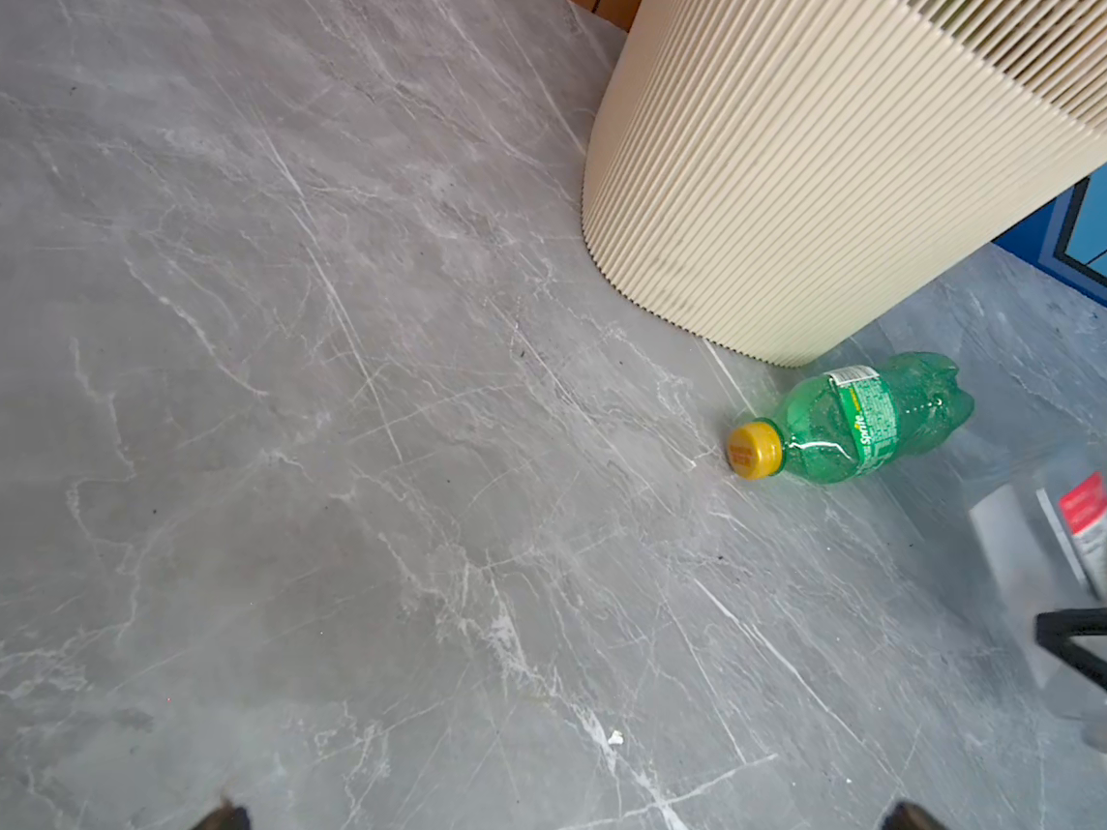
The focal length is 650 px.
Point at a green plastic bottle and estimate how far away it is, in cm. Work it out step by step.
Pixel: (858, 417)
Edges: (729, 460), (958, 387)
Apparent span = sqrt((958 - 729)^2 + (460 - 387)^2) = 240 px
Physical span ≈ 15.0 cm
Depth = focal length * physical span / apparent span = 650 * 15.0 / 240 = 40.6 cm
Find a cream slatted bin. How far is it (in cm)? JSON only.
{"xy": [884, 70], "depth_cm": 25.3}
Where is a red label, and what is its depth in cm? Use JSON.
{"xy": [1085, 505], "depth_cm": 31.6}
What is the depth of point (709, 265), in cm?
36.3
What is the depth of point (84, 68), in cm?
32.5
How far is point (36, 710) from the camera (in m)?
0.224
